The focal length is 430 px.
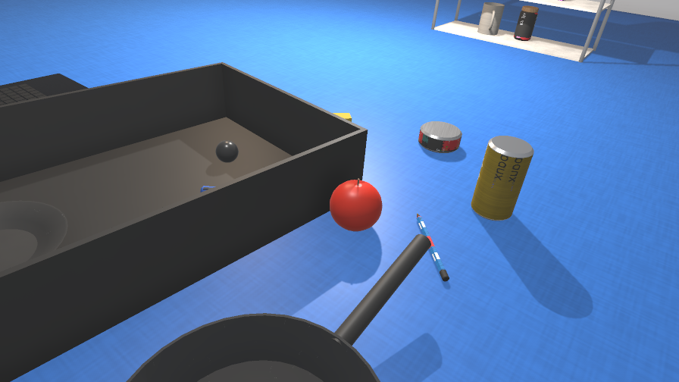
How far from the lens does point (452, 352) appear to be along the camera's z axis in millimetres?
475

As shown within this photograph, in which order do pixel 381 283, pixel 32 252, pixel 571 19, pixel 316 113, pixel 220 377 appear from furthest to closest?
pixel 571 19 → pixel 316 113 → pixel 32 252 → pixel 381 283 → pixel 220 377

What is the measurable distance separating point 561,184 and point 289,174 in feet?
1.717

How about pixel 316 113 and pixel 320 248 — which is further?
pixel 316 113

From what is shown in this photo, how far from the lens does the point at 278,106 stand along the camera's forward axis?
31.04 inches

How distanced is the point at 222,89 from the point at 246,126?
3.77 inches

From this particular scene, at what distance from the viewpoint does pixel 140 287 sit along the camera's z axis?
0.479 m

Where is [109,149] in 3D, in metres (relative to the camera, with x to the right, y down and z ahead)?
(-0.420, -0.075, 0.787)

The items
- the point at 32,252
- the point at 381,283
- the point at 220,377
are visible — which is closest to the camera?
the point at 220,377

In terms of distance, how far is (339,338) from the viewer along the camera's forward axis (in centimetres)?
42.7

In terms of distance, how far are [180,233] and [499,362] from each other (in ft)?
1.245

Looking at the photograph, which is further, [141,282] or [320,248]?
[320,248]

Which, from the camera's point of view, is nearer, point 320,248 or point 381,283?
point 381,283

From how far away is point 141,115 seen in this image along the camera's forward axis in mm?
802

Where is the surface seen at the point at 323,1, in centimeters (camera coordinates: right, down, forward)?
(-7.7, -93.9, 213.8)

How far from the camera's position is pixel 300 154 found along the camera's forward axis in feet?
1.905

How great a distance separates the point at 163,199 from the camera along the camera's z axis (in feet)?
2.205

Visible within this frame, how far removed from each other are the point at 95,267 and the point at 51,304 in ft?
0.159

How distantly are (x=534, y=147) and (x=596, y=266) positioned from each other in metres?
0.370

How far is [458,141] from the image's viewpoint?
862mm

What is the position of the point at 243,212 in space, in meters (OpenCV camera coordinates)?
(-0.121, 0.027, 0.544)

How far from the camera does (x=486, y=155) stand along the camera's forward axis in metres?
0.652

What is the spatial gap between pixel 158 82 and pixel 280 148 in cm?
25.3
